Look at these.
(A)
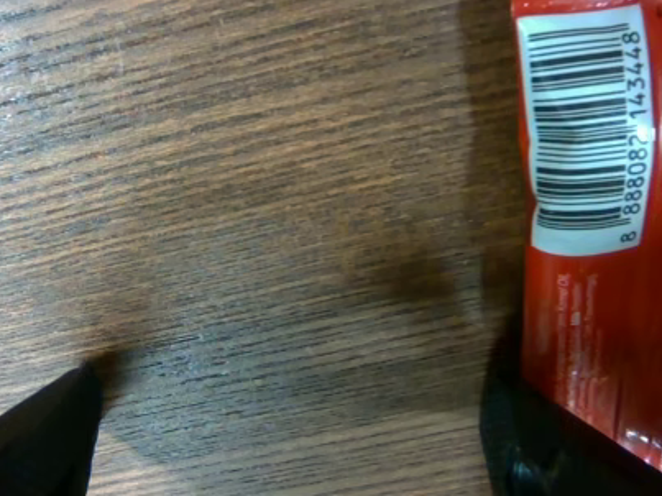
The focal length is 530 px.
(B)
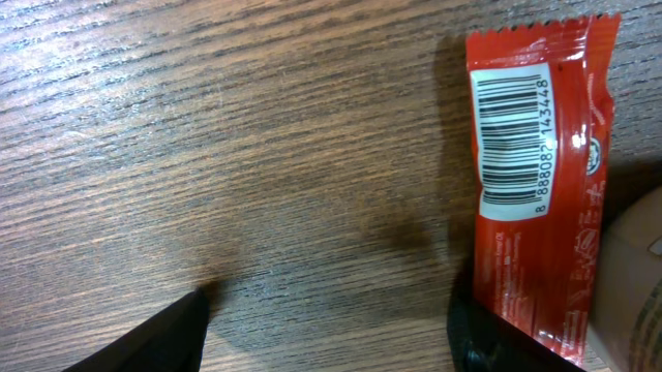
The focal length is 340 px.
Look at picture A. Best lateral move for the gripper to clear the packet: left.
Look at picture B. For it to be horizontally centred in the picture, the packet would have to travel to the left.
